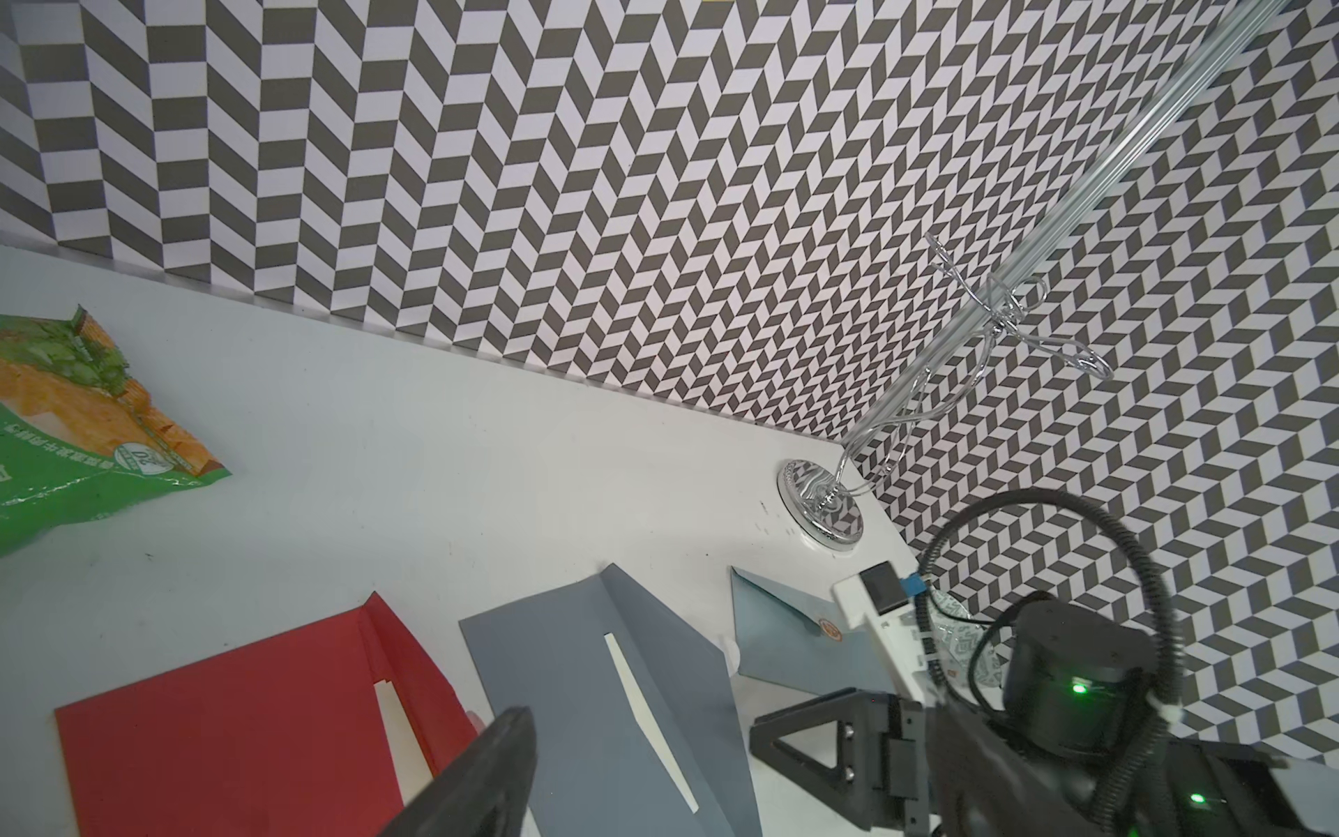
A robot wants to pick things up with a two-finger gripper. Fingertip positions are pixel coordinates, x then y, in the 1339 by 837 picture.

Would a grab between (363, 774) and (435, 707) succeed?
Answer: No

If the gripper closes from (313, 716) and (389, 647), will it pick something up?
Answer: No

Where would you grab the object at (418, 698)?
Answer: [[384, 683], [442, 654]]

